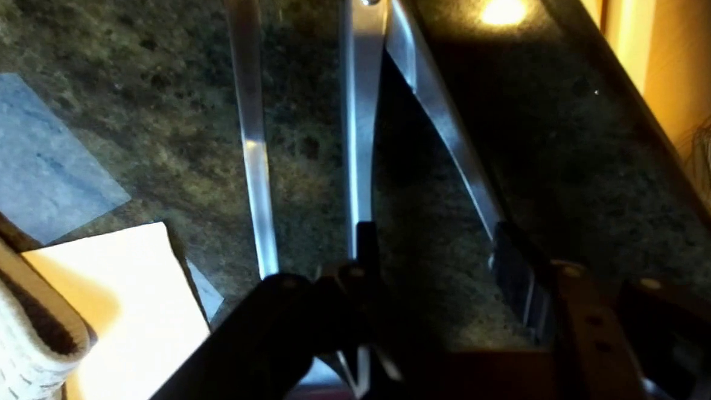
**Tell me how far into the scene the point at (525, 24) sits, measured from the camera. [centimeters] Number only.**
18.0

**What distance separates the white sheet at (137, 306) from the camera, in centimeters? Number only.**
24.3

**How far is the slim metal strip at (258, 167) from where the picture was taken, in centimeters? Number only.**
19.9

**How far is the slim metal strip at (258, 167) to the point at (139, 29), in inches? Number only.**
3.2

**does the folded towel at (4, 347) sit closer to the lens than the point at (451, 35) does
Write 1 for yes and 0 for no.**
0

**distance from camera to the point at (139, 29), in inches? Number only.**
7.8

